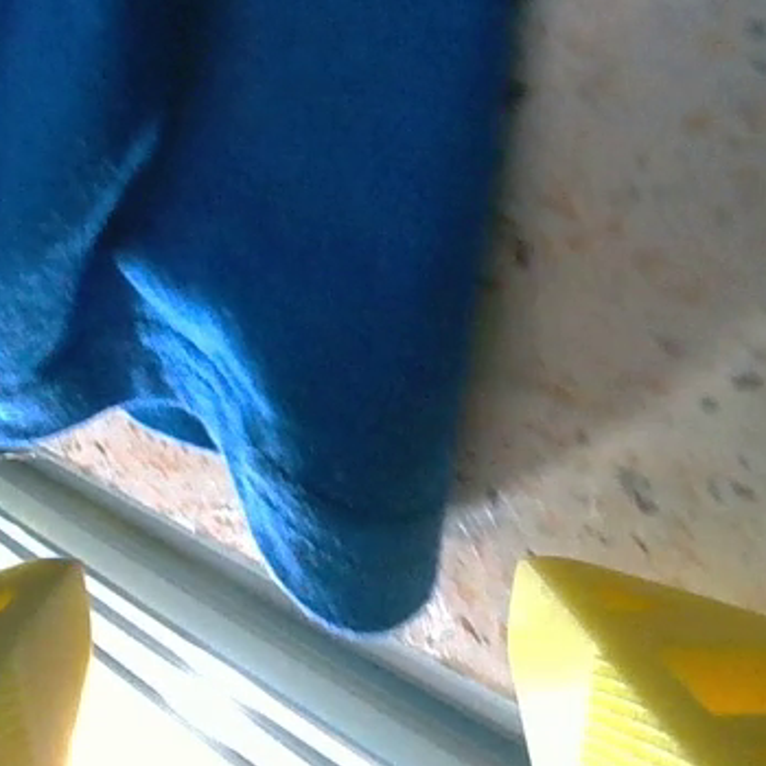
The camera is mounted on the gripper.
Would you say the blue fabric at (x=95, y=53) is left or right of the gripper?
Left, no doubt.

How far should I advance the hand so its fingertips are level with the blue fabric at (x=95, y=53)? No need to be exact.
Approx. 0.02 m.

